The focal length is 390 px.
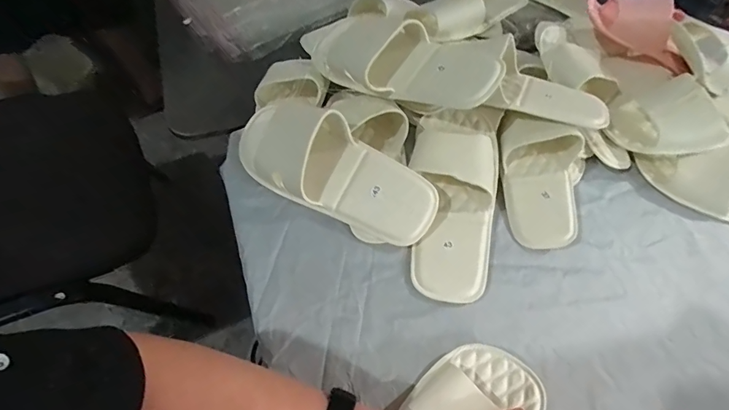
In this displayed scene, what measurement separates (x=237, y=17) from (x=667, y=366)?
76.9 cm

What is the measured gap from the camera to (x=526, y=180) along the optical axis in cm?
51.3

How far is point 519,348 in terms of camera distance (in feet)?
1.35

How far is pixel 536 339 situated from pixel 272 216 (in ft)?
1.11

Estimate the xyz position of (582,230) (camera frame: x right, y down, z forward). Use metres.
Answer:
(0.279, 0.033, 0.493)

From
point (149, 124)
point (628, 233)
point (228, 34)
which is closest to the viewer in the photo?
point (628, 233)

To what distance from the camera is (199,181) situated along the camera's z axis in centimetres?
128.3

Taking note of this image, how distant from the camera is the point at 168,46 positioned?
2.085 feet

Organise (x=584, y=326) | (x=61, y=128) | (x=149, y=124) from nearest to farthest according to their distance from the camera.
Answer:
(x=584, y=326) < (x=61, y=128) < (x=149, y=124)

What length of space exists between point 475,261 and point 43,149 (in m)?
0.99

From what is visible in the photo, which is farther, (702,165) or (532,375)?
(702,165)

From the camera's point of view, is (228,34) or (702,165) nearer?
(702,165)

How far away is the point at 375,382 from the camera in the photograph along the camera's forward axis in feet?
1.28

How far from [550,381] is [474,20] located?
51.8 cm

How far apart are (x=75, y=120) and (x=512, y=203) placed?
0.96 metres

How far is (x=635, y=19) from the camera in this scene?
57.1cm

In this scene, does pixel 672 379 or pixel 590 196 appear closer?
pixel 672 379

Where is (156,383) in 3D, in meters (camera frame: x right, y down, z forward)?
(-0.140, 0.120, 0.259)

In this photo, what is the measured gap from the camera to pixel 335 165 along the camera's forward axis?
489 mm

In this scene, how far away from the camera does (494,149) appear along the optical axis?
51.0cm

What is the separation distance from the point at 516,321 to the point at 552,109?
10.70 inches

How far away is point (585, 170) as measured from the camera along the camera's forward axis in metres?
0.55

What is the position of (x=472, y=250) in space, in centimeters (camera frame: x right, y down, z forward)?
(12.8, 5.4, 45.8)
